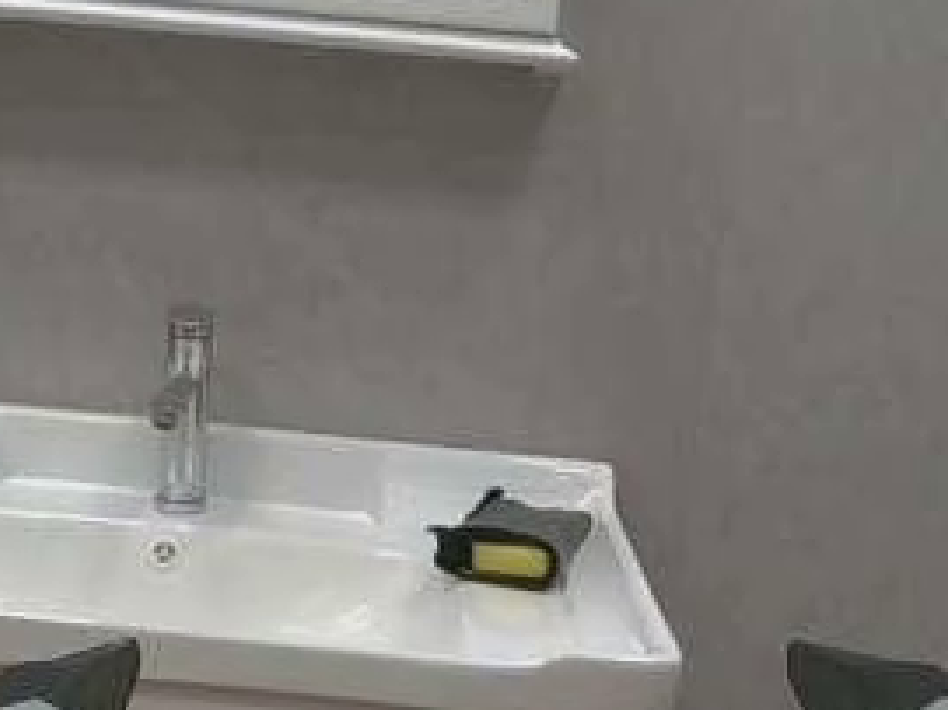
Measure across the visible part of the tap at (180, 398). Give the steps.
True size: about 19.8 cm
Opposite edges: (178, 512), (183, 306)
Size in pixels = sqrt((183 - 178)^2 + (512 - 306)^2) = 206 px
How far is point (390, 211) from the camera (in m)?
1.32
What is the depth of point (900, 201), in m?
1.31
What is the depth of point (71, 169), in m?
1.33
